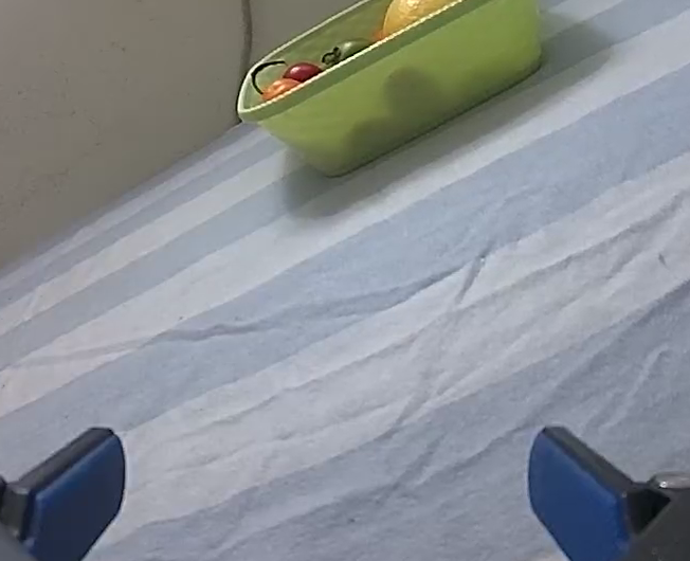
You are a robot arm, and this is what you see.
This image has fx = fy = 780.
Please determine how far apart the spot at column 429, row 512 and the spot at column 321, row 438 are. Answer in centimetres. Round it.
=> About 5 centimetres
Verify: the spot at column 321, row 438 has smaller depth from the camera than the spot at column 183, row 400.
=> Yep
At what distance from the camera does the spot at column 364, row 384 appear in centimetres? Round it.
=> About 26 centimetres
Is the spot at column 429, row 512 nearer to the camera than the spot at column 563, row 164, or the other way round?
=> The spot at column 429, row 512
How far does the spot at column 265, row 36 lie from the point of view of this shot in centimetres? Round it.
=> About 68 centimetres
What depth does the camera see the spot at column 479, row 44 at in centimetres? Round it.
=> About 37 centimetres
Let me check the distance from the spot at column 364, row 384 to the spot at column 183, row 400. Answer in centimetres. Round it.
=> About 9 centimetres
